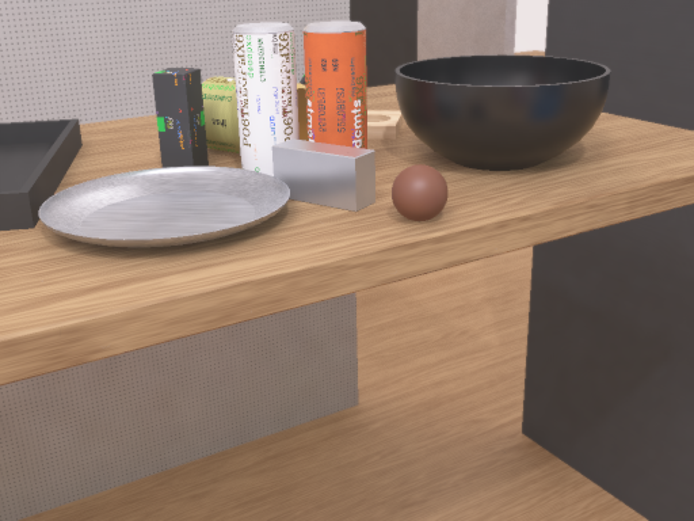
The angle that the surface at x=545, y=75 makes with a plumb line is 6 deg.
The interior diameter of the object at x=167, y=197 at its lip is 0.19 meters.
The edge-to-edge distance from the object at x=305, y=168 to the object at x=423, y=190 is 0.03 meters.
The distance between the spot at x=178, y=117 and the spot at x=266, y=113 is 0.09 meters.
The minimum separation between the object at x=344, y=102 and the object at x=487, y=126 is 0.04 meters.
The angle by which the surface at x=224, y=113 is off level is 74 deg.
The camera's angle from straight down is 69 deg.
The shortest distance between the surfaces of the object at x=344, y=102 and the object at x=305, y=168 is 0.02 meters.
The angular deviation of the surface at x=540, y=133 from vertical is 25 deg.
